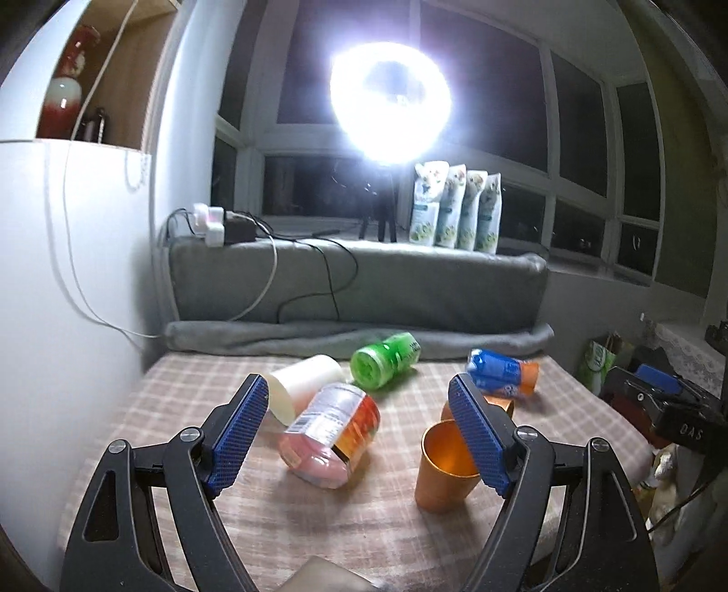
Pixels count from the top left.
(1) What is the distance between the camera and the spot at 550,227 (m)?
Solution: 1.318
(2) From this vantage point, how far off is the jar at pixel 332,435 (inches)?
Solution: 9.3
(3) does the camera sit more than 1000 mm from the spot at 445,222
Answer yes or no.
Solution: No.
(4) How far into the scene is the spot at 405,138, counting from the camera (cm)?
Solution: 53.7
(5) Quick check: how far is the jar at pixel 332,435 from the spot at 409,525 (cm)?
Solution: 12.4
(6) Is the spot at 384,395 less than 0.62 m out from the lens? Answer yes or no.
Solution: Yes.
